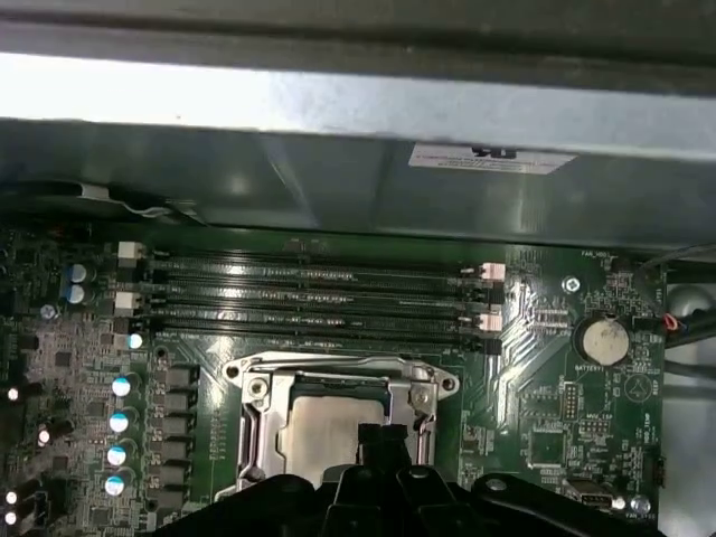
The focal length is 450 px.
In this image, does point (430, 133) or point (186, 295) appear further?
point (186, 295)

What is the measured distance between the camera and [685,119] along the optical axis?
0.153 feet

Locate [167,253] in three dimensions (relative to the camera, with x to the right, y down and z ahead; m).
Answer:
(-0.081, -0.009, 0.191)

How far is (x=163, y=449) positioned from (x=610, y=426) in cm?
19.3

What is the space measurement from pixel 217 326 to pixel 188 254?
0.034 metres

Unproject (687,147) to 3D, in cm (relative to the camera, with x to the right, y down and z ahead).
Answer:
(3.5, -1.3, 4.7)

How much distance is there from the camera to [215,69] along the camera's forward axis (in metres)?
0.046

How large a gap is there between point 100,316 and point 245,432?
8.2 cm

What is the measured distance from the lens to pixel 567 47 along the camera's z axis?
0.046 meters

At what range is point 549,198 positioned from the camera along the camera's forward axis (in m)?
0.113

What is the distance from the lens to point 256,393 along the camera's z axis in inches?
7.36

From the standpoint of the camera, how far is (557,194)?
107 mm

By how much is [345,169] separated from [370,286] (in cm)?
9.7

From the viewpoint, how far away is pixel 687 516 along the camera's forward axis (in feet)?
0.674

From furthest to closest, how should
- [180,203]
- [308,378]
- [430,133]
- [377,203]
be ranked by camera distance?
1. [308,378]
2. [180,203]
3. [377,203]
4. [430,133]

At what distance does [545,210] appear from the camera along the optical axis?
12.7cm

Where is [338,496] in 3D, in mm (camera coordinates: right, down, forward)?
(-4, 51, 101)

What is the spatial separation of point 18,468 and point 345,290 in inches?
6.34

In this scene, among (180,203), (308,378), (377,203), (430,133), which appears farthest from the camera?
(308,378)

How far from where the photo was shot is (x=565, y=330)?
0.195m

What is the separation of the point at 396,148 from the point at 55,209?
157 mm

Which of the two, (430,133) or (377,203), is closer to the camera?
(430,133)

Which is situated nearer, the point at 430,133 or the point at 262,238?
the point at 430,133
